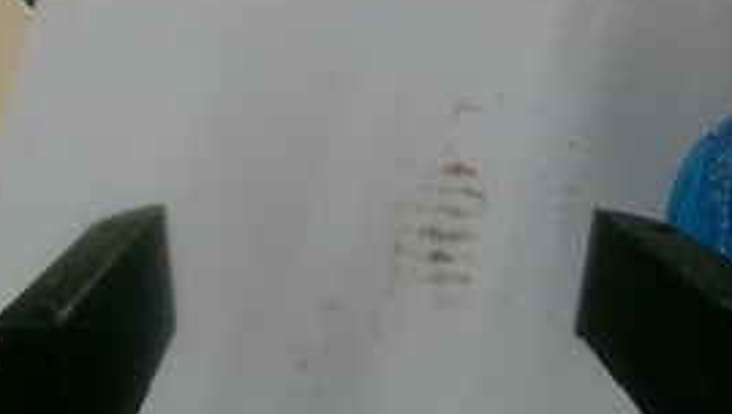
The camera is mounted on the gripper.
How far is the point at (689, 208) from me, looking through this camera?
around 26.5 centimetres
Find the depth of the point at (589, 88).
around 30.8 centimetres
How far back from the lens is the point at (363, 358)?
around 28.8 centimetres
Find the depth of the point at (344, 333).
around 29.1 centimetres
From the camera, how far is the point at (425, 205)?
around 30.1 centimetres
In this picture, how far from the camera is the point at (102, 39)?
around 33.6 centimetres
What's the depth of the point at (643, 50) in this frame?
around 31.0 centimetres
